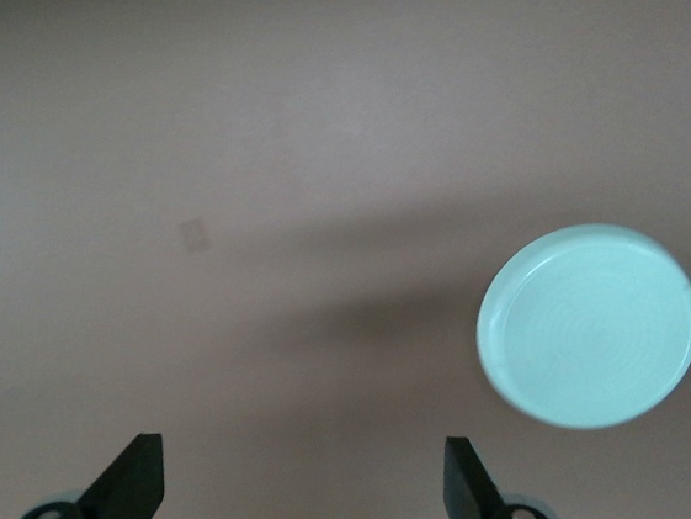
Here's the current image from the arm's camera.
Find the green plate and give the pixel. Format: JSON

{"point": [588, 324]}

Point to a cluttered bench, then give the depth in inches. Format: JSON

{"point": null, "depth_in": null}

